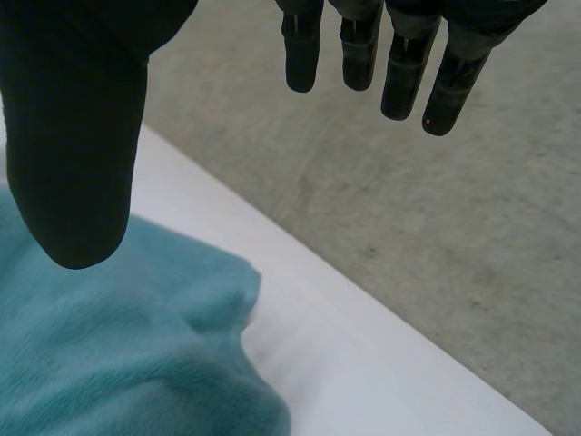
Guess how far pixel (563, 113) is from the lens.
Depth: 0.540 m.
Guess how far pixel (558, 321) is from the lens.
Depth: 0.580 m.
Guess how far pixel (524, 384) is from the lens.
Depth: 0.614 m.
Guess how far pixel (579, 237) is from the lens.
Depth: 0.552 m.
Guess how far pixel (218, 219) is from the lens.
Depth: 0.683 m.
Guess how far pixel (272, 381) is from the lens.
Depth: 0.458 m.
